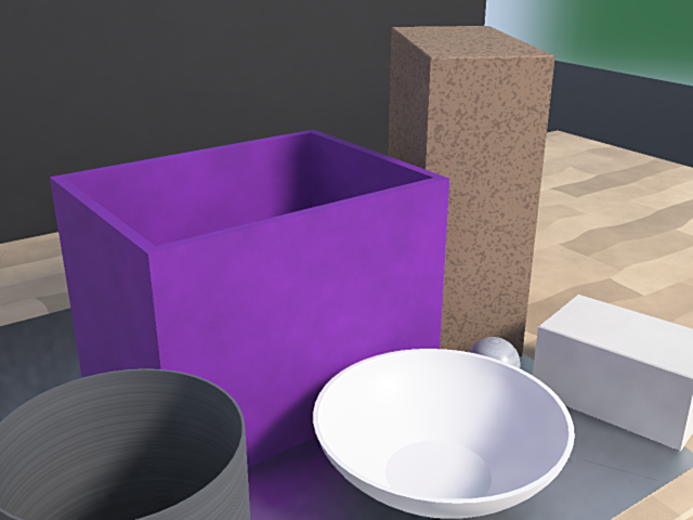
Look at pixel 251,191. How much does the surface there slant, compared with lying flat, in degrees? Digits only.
90
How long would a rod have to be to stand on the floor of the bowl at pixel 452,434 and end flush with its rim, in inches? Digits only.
1.5
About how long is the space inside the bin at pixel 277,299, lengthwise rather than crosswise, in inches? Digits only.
6.7
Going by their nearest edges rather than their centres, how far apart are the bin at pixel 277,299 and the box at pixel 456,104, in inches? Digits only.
0.2
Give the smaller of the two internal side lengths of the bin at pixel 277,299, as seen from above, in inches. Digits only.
4.9
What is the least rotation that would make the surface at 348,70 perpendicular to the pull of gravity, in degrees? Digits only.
90
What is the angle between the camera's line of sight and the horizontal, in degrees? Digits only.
24
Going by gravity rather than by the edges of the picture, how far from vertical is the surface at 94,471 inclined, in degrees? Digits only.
0
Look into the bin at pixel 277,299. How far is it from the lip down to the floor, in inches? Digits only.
5.2
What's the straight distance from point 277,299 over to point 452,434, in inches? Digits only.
5.1
